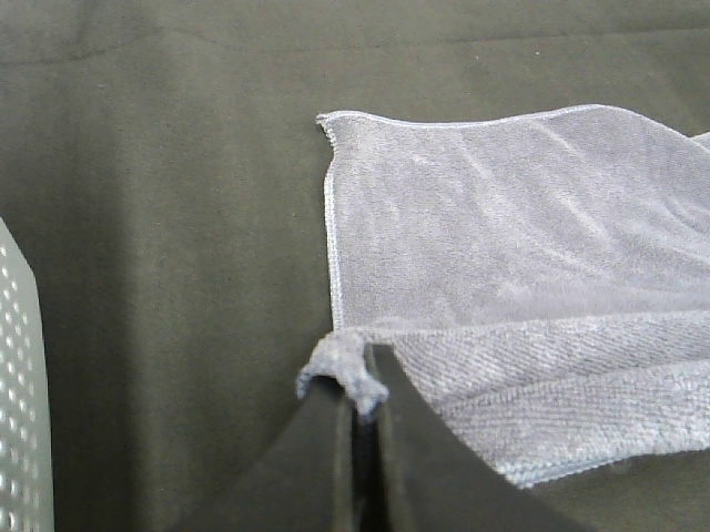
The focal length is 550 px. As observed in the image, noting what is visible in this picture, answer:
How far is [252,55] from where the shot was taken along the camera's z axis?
38.5 centimetres

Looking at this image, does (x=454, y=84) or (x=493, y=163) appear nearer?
(x=493, y=163)

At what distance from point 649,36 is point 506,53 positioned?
0.460 feet

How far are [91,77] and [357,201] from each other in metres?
0.190

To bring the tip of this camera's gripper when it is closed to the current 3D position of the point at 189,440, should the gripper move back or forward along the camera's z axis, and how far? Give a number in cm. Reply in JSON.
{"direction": "forward", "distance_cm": 11.5}

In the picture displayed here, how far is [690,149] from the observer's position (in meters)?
0.384

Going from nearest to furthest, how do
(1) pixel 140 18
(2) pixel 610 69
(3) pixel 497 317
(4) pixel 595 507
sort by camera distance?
(4) pixel 595 507, (3) pixel 497 317, (1) pixel 140 18, (2) pixel 610 69

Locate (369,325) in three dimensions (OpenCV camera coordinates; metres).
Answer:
(0.009, 0.042, 0.277)

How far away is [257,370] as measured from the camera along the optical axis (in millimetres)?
257

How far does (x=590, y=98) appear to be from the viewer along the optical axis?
41.0cm

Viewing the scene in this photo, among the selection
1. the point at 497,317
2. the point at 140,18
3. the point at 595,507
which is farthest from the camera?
the point at 140,18

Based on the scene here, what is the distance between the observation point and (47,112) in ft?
1.085

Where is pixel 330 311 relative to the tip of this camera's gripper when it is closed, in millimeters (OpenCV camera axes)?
(-12, 4, 159)

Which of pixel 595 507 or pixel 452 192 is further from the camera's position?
pixel 452 192

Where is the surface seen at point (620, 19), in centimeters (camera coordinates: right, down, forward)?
(23.0, -19.1, 47.6)

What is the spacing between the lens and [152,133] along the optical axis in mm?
332

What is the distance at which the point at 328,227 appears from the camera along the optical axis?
308 mm

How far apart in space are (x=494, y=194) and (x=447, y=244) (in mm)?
53

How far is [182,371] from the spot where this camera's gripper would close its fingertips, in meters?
0.155

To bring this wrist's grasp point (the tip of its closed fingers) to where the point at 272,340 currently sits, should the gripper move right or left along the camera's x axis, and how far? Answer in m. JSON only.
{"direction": "left", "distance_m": 0.039}

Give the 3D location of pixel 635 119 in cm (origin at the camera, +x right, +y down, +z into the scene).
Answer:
(20.2, -8.8, 39.6)

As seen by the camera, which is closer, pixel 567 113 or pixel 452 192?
pixel 452 192

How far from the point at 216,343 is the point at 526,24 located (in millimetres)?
361

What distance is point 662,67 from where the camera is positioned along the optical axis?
0.444m

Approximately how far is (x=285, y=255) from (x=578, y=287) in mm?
164

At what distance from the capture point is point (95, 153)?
318 mm

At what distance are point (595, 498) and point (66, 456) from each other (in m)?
0.227
